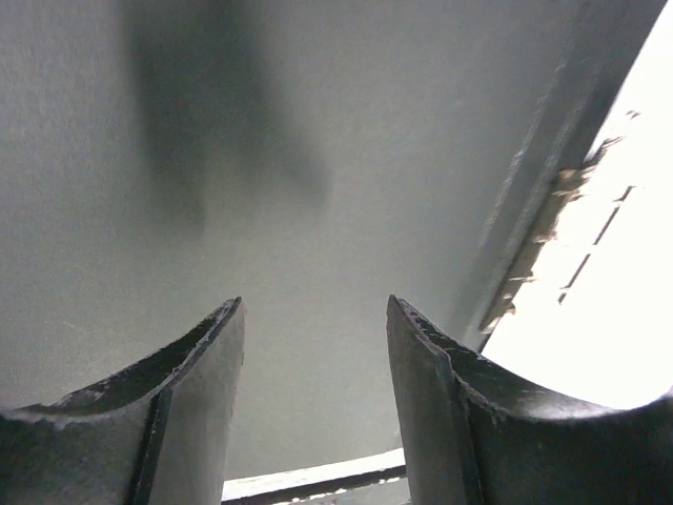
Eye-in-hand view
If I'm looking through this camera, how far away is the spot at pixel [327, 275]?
20.0 cm

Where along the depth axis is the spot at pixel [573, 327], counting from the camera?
28.8 cm

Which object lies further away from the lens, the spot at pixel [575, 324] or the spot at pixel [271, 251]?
the spot at pixel [575, 324]

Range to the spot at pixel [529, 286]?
23.5 cm

